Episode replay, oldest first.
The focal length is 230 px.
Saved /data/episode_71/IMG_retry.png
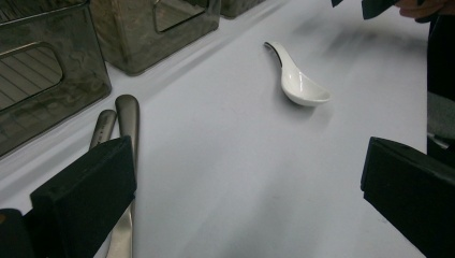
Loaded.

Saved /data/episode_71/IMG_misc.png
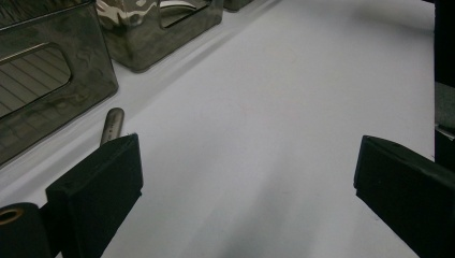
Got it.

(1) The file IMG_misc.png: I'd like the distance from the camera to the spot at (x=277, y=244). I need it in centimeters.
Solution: 13.9
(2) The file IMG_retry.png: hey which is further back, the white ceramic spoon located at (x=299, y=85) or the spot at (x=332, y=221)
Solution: white ceramic spoon located at (x=299, y=85)
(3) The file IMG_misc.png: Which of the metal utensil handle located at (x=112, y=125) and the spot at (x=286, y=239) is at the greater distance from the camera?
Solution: metal utensil handle located at (x=112, y=125)
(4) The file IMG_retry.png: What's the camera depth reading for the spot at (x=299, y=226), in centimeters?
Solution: 14.9
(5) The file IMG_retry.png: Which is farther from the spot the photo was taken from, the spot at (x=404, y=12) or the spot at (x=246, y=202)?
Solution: spot at (x=404, y=12)
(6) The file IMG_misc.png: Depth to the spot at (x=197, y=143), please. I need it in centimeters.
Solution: 18.1
